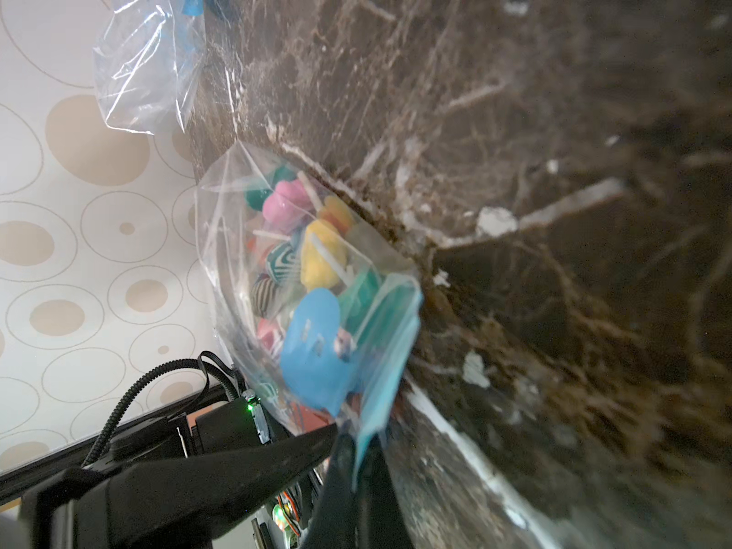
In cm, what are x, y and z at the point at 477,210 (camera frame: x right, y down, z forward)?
(2.7, -1.5, 7.5)

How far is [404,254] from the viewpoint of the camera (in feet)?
0.329

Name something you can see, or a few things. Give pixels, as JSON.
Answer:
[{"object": "ziploc bag", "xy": [299, 284]}]

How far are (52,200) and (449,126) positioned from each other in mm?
527

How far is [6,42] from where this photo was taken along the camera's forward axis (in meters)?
0.312

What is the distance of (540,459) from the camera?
7.7cm

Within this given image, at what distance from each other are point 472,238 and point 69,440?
0.746 metres

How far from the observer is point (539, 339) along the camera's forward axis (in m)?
0.070

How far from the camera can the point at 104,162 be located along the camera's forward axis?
1.306 feet

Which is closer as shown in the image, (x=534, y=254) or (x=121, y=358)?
(x=534, y=254)

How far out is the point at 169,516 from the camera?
3.83 inches

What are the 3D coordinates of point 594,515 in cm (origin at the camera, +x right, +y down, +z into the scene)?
(5.0, 4.9, 6.9)

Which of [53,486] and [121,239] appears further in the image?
[121,239]

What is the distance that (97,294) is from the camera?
1.488ft

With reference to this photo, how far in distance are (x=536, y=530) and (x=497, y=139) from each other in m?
0.092

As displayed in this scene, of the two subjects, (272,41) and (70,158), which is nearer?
(272,41)

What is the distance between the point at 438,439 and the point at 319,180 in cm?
10.5

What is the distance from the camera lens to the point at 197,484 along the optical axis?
0.341 feet
